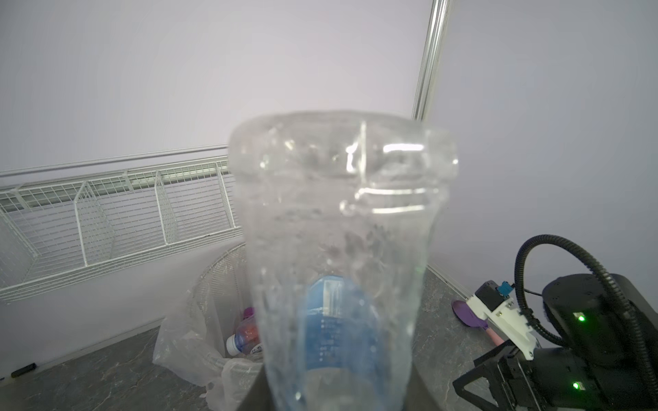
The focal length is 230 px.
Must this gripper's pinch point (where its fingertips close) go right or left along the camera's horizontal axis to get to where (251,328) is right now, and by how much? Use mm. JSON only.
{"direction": "left", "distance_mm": 164}

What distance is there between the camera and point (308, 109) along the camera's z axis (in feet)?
2.021

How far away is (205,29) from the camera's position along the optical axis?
0.447 m

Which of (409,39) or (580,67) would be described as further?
(409,39)

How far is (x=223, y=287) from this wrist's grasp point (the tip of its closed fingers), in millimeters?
407

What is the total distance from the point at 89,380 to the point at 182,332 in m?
0.442

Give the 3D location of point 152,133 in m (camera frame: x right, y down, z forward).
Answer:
(-0.370, -0.131, 0.471)

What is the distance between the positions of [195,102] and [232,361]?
1.514ft

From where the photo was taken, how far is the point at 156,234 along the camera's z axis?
554 mm

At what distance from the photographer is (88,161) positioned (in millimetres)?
436

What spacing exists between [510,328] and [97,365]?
840 mm

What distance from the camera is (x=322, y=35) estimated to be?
559 mm

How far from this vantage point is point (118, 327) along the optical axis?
597mm

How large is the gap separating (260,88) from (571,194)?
2.425 ft

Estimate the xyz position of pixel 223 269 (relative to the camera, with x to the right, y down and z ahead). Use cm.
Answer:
(-20.7, 11.8, 43.4)

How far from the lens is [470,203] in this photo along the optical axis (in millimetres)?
721

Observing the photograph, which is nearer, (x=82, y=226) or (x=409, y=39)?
(x=82, y=226)

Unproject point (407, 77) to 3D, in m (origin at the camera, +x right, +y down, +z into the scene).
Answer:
(0.238, -0.372, 0.738)

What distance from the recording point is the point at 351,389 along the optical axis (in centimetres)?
6.5

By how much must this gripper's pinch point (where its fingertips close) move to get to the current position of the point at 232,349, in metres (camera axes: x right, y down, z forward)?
(-0.184, 0.201, 0.327)

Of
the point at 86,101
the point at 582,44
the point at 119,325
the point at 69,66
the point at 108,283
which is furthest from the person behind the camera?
the point at 119,325

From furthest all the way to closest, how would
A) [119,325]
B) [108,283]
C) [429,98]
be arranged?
[429,98], [119,325], [108,283]

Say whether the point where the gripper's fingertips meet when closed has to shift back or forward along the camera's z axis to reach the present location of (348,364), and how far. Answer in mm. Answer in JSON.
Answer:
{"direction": "back", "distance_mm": 28}

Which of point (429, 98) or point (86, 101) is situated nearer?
point (86, 101)

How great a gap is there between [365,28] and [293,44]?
0.208 meters

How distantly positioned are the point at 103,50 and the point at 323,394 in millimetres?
587

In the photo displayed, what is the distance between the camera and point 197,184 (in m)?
0.555
